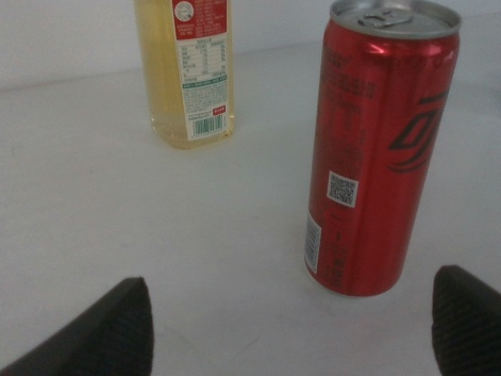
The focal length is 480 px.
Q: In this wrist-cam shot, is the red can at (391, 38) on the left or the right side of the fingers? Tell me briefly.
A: My answer: right.
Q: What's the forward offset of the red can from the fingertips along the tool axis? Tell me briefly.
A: Looks like 0.084 metres.
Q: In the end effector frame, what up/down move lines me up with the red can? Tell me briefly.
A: About 0.058 metres up.
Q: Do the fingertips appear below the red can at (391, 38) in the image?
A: Yes.
